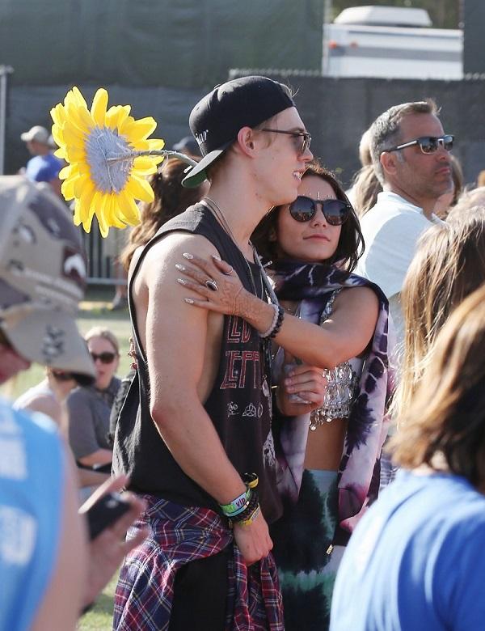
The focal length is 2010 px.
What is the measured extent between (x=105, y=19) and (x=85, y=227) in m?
22.7

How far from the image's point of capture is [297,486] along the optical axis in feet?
19.1

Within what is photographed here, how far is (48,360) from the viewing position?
108 inches

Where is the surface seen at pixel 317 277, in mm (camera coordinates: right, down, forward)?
(228, -115, 6147)

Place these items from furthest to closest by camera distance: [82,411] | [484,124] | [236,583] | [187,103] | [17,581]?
[187,103] > [484,124] > [82,411] > [236,583] > [17,581]

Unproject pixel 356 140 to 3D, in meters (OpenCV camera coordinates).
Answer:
(1.23, -1.89, 21.75)

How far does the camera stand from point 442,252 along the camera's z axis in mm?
4858

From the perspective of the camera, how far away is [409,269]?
196 inches

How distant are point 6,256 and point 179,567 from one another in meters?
2.56

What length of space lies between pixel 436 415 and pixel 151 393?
6.54 feet

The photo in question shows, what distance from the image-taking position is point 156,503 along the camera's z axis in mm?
5158

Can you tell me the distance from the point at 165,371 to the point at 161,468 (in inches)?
12.4

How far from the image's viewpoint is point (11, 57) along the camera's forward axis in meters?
29.1

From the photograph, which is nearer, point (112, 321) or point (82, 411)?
point (82, 411)

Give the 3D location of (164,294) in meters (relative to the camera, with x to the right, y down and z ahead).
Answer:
(-0.20, -0.05, 5.05)

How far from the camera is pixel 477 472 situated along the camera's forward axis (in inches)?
122

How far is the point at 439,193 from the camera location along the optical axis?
8.35m

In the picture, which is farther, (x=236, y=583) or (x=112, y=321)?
(x=112, y=321)

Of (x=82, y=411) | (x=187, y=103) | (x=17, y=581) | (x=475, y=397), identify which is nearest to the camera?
(x=17, y=581)

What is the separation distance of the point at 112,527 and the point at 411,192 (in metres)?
5.28

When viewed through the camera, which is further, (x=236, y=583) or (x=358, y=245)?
(x=358, y=245)

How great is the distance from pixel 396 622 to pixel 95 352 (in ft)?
26.0

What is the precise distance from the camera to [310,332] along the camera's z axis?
5510 mm
